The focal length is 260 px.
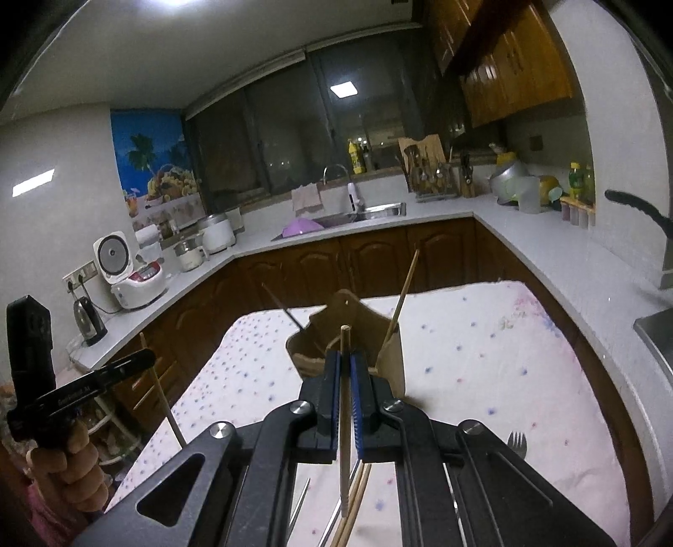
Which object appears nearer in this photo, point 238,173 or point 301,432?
point 301,432

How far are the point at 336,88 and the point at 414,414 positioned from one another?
2.156 m

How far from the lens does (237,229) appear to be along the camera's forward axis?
2047 mm

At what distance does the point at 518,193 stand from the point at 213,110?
2497mm

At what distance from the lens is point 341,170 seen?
66.19 inches

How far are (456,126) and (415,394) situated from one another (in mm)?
1864

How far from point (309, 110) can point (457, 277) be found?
1.638 meters

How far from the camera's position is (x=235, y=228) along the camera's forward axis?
2026 millimetres

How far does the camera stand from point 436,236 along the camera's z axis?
4.003 ft

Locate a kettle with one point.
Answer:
(88, 322)

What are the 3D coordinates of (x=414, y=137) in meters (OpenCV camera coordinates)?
(0.524, -1.087, 1.584)

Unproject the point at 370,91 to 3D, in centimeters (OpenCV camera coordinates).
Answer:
(21.7, -146.6, 151.1)

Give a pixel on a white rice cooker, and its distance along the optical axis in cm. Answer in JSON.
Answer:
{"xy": [135, 276], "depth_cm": 95.9}

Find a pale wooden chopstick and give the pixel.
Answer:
[345, 421]

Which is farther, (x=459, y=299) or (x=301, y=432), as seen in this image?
(x=459, y=299)

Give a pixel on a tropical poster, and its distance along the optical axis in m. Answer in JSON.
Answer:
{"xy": [154, 168], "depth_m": 1.532}

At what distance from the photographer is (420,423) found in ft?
0.223

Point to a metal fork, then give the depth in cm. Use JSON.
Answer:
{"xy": [517, 444], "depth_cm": 22.9}

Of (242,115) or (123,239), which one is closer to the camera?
(123,239)

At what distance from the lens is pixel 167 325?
40.15 inches

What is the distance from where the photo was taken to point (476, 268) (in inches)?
48.75

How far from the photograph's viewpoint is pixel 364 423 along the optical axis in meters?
0.070
